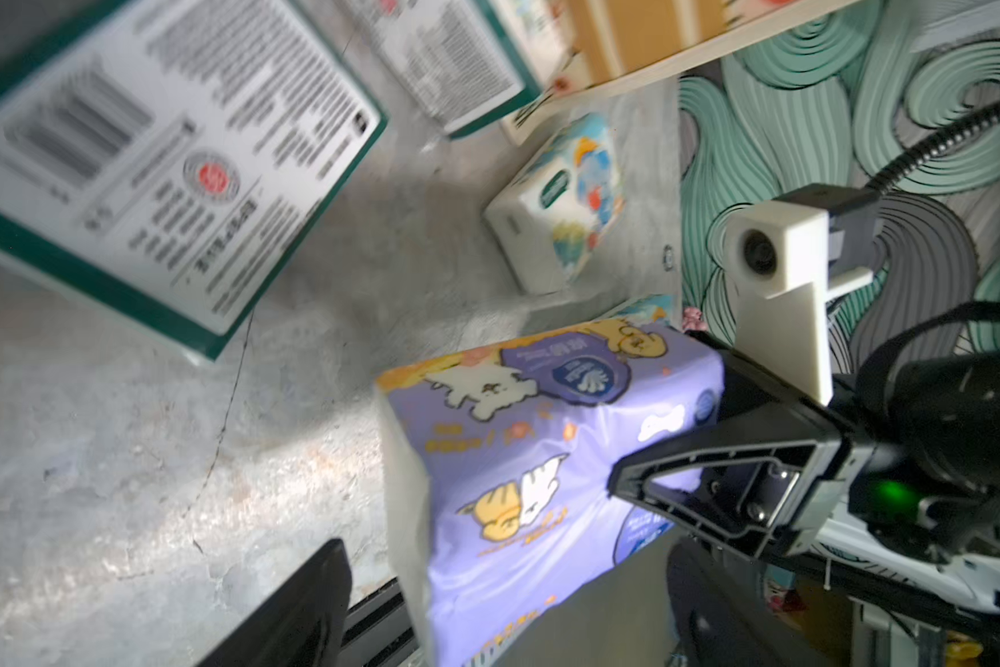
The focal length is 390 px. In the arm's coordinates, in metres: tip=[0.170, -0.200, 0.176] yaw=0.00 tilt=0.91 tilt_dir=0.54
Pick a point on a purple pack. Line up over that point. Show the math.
Purple pack: at (520, 456)
Going straight down, the gripper lands at: (458, 519)
Error right in the image ~ 0.020 m
Error up in the image ~ 0.013 m
Image right, in the arm's axes = (cos(yaw), sin(yaw)) = (cos(0.00), sin(0.00)) = (1.000, 0.000)
Image up, in the arm's axes = (-sin(yaw), cos(yaw)) = (0.000, 1.000)
Move = error right * image right + error up * image up = 0.020 * (1.000, 0.000) + 0.013 * (0.000, 1.000) = (0.020, 0.013) m
Target = tip + move = (0.170, -0.200) + (0.020, 0.013) = (0.190, -0.187) m
Distance to move = sqrt(0.020**2 + 0.013**2) = 0.024 m
Lined up before the move (within 0.02 m)? 0.024 >= 0.02, so no
